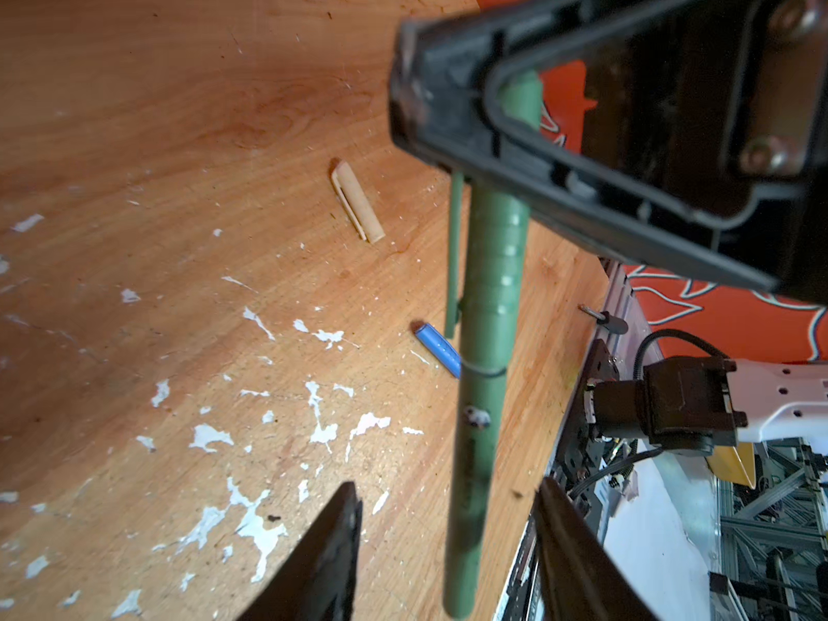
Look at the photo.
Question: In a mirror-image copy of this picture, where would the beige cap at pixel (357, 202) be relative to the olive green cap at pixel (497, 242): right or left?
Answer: Right

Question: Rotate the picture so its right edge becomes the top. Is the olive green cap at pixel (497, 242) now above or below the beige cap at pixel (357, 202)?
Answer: Above

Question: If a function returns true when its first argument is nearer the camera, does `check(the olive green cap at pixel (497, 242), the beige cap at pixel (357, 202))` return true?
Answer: Yes

